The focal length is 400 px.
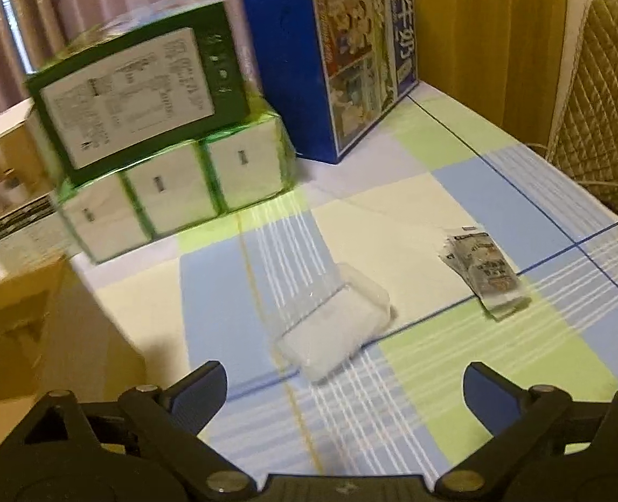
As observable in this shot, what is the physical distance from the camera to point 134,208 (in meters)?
0.402

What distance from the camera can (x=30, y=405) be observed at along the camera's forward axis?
29.2 centimetres

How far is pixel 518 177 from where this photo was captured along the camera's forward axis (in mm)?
418

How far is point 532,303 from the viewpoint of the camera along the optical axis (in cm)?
29.7

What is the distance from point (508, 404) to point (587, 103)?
88.4 centimetres

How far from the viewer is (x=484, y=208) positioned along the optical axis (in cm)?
38.9

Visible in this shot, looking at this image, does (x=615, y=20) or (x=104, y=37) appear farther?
(x=615, y=20)

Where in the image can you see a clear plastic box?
[335, 328]

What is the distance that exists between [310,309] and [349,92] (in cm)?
27.4

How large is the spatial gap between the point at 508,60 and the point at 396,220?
613 mm

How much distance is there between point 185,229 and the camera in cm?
44.1

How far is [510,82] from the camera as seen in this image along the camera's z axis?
2.507 feet

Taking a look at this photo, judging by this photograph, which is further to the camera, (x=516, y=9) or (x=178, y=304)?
(x=516, y=9)

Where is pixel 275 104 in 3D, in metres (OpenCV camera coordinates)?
(-0.043, -0.178, 0.465)

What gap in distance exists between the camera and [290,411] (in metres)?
0.271

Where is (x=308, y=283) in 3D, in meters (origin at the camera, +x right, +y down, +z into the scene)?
(-0.001, 0.028, 0.356)

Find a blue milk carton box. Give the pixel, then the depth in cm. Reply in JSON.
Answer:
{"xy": [352, 46], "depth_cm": 43.1}

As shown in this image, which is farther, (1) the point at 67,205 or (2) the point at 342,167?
(2) the point at 342,167

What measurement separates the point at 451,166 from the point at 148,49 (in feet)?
1.161
